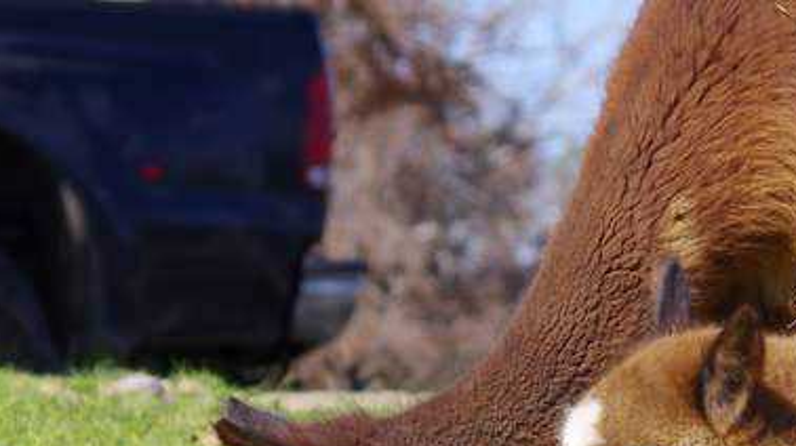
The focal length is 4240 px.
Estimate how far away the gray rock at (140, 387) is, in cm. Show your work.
Endpoints: (105, 386), (168, 390)
Real size ≈ 29.0 cm
Apparent size = √((168 - 105)² + (390 - 386)²) = 63 px
Depth = focal length × real size / apparent size = 4240 × 29.0 / 63 = 1951.7 cm
